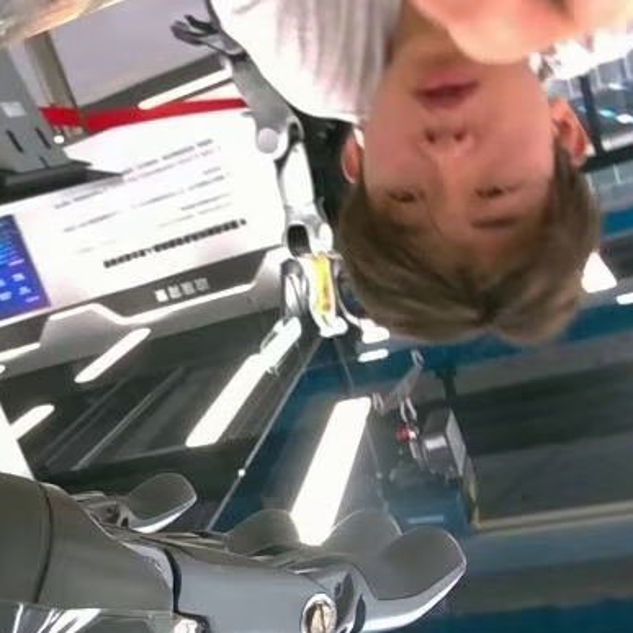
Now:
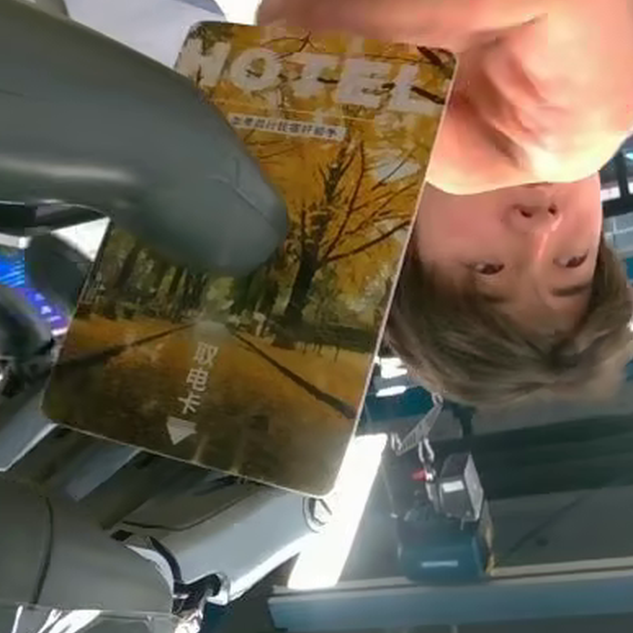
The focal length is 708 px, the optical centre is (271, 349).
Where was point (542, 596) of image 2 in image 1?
[526, 545]
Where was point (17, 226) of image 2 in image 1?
out of view
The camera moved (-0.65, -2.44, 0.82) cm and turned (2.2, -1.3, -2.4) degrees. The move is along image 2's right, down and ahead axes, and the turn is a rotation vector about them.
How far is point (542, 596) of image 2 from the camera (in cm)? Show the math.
Match in image 1: (526, 545)
Lens distortion: small
With the camera's turn undone = (526, 545) rotated by (-2.2, 1.3, 2.4) degrees = (538, 588)
Disparity in y = 588 - 596 = -8 px, too small to triangulate
Depth ~ 222.5 cm
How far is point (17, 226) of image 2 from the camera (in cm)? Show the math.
Match in image 1: out of view, so can't triangulate
Depth ~ 120.1 cm
